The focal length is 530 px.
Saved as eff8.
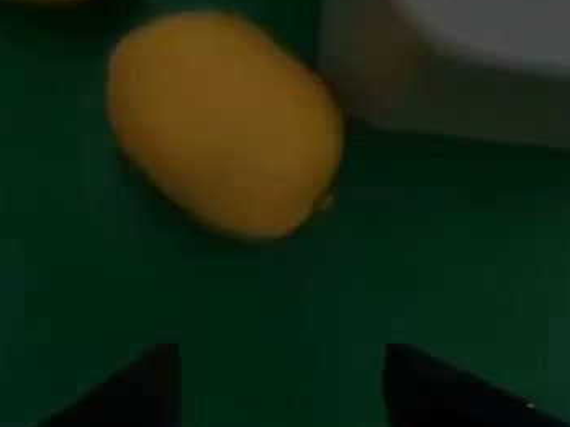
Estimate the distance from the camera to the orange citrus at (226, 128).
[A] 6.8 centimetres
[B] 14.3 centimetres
[B] 14.3 centimetres
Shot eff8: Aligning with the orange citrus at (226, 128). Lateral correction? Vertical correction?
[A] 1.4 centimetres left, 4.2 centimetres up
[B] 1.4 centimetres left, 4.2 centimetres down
[A] 1.4 centimetres left, 4.2 centimetres up
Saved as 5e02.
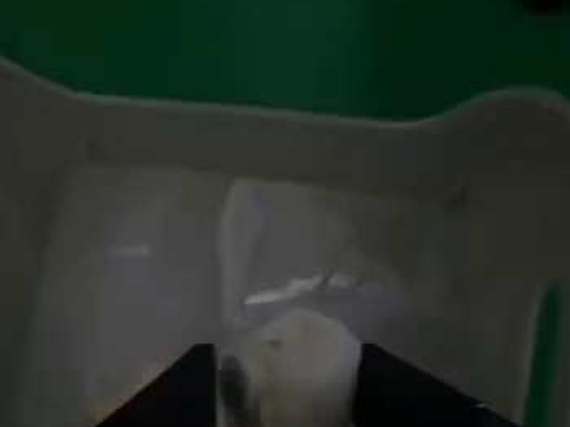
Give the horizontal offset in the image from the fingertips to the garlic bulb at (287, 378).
0.2 centimetres left.
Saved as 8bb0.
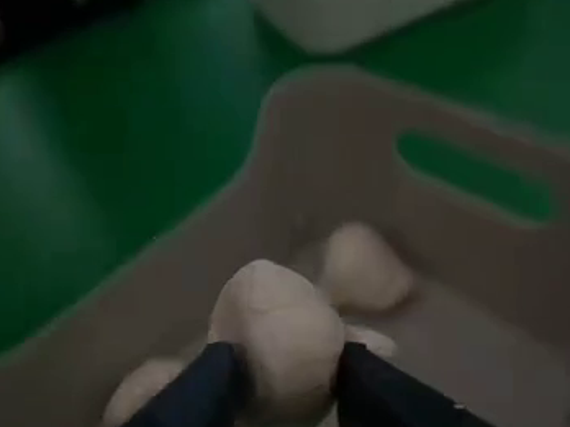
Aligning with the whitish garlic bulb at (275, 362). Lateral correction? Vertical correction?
0.4 centimetres left, 0.8 centimetres up.
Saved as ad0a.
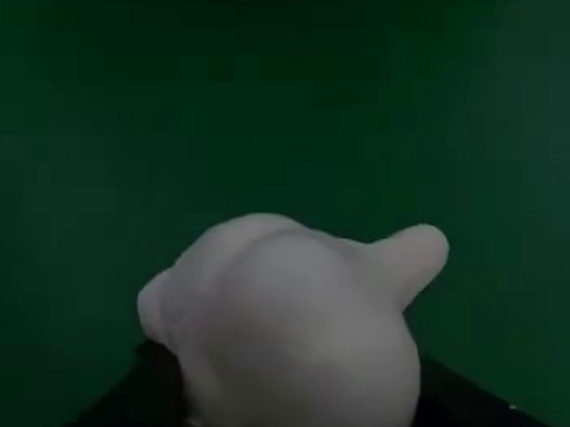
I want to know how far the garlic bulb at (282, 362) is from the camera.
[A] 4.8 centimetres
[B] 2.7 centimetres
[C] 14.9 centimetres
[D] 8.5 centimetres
[D] 8.5 centimetres
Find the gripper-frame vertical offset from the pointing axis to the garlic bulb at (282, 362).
1.3 centimetres up.
